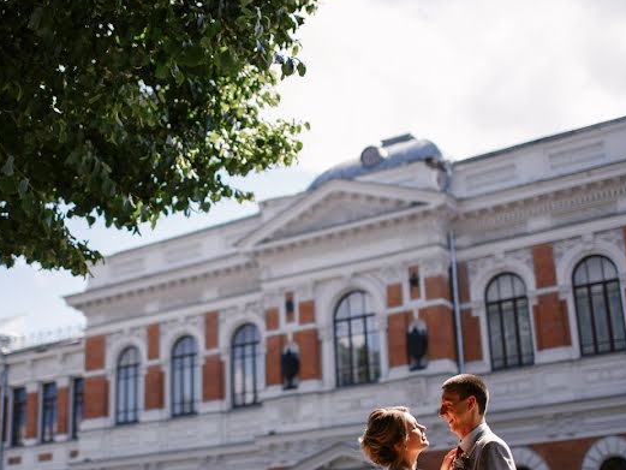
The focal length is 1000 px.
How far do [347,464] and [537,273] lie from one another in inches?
230

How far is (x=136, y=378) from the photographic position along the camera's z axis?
2744 cm

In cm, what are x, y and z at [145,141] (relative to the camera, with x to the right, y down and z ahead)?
(-184, -103, 1096)

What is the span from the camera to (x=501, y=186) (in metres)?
22.7

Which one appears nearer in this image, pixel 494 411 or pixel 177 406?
pixel 494 411

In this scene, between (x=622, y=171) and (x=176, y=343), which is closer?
(x=622, y=171)

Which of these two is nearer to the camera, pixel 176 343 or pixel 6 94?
pixel 6 94

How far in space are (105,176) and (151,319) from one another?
17862 mm

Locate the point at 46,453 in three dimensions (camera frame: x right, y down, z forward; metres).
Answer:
(-8.00, 6.56, 29.52)

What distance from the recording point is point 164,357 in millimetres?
26800

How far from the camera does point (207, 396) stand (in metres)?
25.8

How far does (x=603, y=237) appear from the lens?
21.2 metres

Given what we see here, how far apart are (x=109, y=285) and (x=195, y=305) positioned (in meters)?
3.11

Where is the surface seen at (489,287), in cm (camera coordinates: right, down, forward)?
(388, 117, 2239)

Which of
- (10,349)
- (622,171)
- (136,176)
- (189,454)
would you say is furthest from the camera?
(10,349)

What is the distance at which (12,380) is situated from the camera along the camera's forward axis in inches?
1231

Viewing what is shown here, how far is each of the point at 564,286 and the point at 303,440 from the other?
6805 millimetres

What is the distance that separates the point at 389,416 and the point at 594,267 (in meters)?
17.3

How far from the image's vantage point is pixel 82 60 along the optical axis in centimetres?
842

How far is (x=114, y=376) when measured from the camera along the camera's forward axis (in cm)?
2778

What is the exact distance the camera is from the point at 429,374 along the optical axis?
71.1 ft

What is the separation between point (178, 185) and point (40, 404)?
818 inches

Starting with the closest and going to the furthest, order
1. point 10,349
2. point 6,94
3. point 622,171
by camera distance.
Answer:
point 6,94
point 622,171
point 10,349
